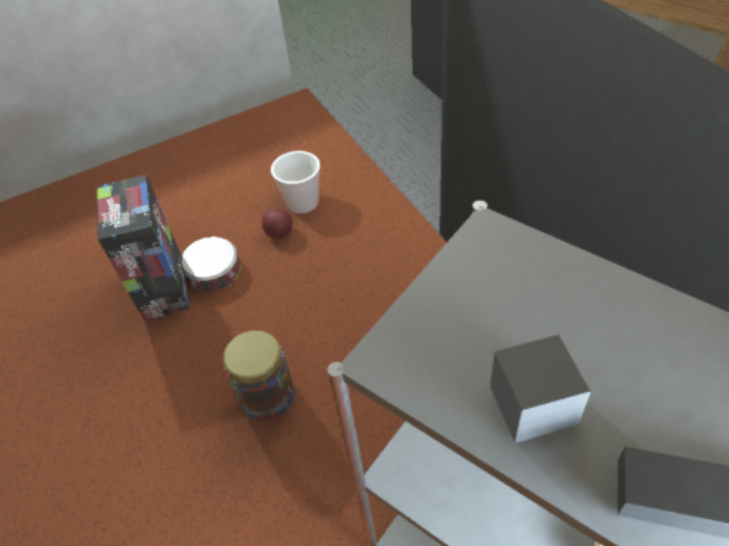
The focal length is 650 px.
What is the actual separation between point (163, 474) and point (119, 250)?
0.284 metres

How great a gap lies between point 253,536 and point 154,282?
36.2cm

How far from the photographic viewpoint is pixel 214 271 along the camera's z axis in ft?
3.074

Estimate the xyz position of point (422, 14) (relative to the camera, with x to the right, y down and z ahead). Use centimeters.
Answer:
(20.0, -88.2, 221.1)

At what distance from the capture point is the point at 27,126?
1177 millimetres

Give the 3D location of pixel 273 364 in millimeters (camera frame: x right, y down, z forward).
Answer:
(-105, 105, 744)

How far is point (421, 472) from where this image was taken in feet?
1.819

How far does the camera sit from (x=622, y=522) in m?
0.340

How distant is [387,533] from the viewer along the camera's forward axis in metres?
0.701

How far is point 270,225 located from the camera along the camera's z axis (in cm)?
98.5

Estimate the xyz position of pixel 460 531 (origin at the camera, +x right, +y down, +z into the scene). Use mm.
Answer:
(77, 208, 520)

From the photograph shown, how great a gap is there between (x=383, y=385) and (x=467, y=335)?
0.066 m

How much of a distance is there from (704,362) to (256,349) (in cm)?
49.4

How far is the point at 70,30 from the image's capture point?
3.631 ft

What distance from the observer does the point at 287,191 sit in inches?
39.75

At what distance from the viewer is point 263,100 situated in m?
1.386
